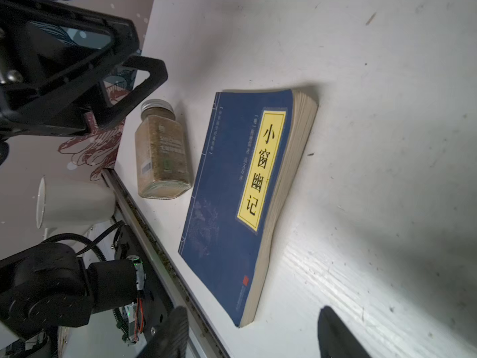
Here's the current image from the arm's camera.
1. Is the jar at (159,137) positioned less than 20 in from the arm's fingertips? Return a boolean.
True
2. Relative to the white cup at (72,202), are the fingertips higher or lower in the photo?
Lower
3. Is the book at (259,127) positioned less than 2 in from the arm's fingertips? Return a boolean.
False
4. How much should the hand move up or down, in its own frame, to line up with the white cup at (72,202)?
Down 4.4 in
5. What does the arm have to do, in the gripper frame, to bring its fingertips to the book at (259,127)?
Right 0.3 in, then up 1.7 in, then forward 5.3 in
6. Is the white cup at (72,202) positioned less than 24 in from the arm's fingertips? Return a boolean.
True
